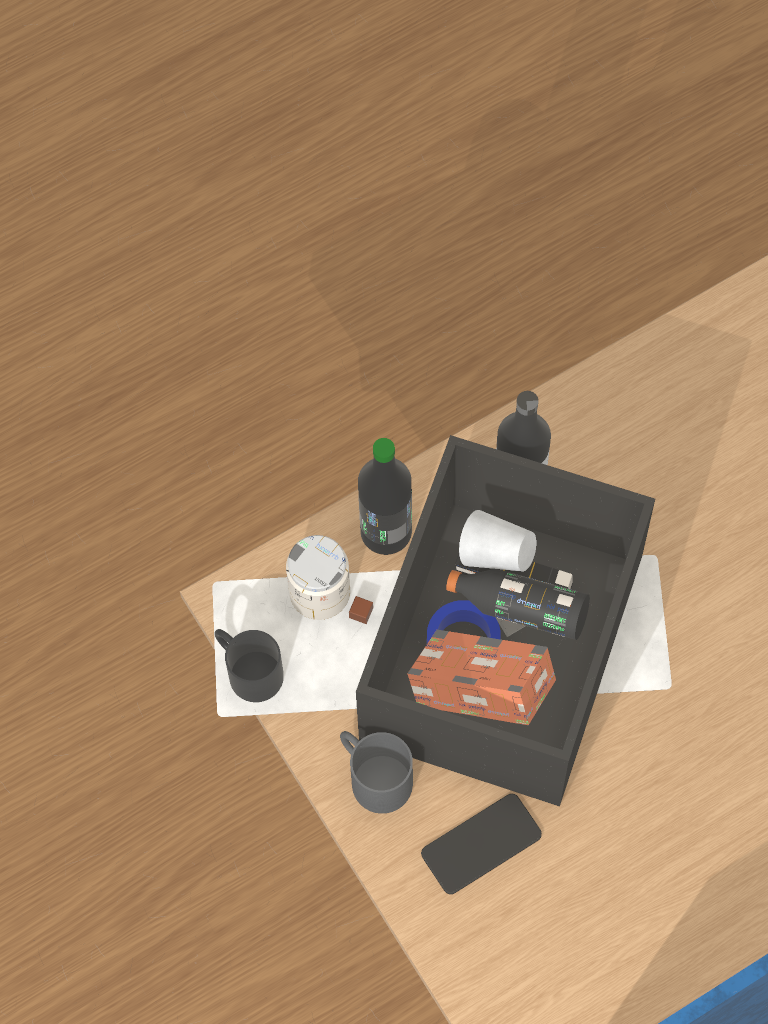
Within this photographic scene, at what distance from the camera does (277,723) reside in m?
3.56

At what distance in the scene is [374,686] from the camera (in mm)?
3422

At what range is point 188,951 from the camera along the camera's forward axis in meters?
4.16

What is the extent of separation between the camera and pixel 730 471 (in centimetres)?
369.8

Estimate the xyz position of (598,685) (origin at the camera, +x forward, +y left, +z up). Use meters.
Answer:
(3.523, -0.304, -0.246)

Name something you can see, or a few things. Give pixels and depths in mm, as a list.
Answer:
- phone (481, 843): 3475 mm
- mug (380, 771): 3522 mm

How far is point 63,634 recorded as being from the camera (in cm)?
437.8

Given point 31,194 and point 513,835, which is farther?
point 31,194

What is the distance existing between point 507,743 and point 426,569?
37.1 centimetres

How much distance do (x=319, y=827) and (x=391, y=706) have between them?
942 millimetres

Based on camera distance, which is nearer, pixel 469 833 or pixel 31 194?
pixel 469 833

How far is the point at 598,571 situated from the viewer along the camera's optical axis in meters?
3.63

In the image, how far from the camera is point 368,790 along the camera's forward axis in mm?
3408

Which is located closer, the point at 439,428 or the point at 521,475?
the point at 521,475

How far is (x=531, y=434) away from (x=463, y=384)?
109.1cm

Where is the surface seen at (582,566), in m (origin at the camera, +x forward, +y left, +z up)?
(3.638, -0.291, -0.080)

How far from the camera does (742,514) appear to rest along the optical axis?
367.1cm

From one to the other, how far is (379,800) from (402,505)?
41.5cm
